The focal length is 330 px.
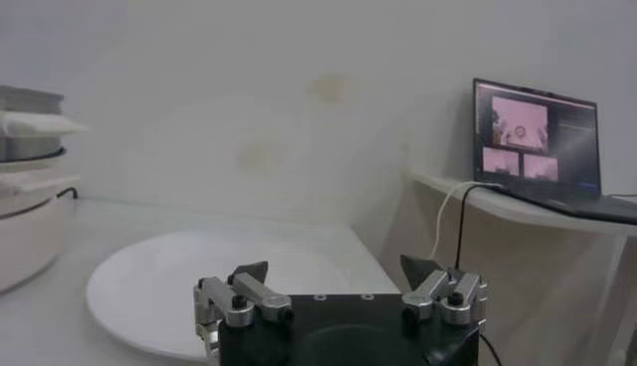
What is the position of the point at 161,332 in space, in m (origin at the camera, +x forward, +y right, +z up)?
(0.316, -0.155, -0.140)

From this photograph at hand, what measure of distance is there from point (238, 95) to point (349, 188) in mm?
339

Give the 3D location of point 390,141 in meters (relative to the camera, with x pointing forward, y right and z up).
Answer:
(0.813, 0.173, 0.117)

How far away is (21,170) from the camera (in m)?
0.343

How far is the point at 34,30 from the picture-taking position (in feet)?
2.161

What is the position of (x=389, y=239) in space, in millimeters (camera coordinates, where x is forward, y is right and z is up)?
(866, 181, -132)

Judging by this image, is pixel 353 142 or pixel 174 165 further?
pixel 353 142

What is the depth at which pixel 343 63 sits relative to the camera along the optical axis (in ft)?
2.468

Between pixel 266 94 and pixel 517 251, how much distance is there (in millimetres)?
755

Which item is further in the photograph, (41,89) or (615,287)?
(615,287)

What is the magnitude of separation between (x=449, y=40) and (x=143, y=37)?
2.283ft

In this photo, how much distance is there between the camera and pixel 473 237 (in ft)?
2.707

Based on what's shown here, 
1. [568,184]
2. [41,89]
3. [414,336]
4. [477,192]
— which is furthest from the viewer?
[568,184]

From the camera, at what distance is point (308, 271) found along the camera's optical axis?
1.683 ft

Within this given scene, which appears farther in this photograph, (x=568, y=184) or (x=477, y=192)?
(x=568, y=184)

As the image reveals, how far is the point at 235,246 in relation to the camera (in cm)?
55.1

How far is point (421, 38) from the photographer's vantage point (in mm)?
775

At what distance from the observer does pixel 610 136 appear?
922 mm

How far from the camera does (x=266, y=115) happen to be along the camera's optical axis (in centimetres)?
74.5

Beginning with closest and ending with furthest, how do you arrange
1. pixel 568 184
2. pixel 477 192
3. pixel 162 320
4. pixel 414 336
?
pixel 414 336 → pixel 162 320 → pixel 477 192 → pixel 568 184

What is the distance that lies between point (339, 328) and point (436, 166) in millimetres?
775

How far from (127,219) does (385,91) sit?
2.048 ft

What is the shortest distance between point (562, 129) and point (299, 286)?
0.795 m
